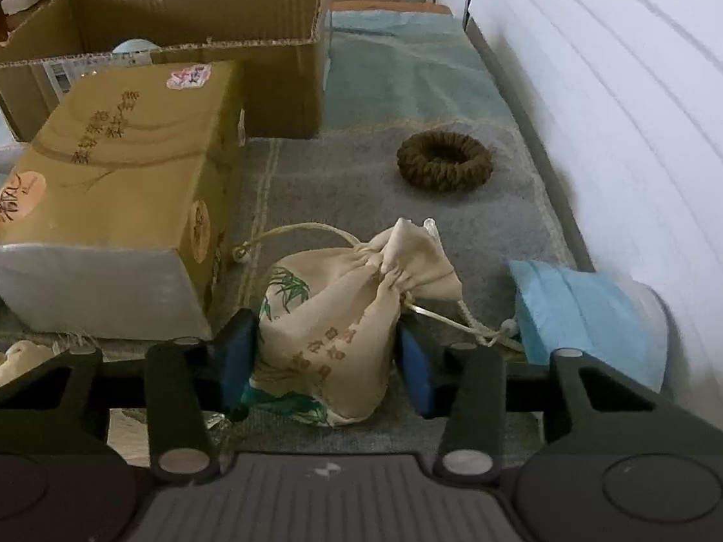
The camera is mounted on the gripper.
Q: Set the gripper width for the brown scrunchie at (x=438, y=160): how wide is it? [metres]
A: 0.047 m
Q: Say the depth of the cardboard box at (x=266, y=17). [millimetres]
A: 348 mm
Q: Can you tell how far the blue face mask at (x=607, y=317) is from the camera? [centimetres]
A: 14.3 cm
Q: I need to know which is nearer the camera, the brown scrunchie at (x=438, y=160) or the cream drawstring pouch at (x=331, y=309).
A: the cream drawstring pouch
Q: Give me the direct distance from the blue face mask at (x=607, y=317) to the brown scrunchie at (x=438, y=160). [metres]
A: 0.116 m
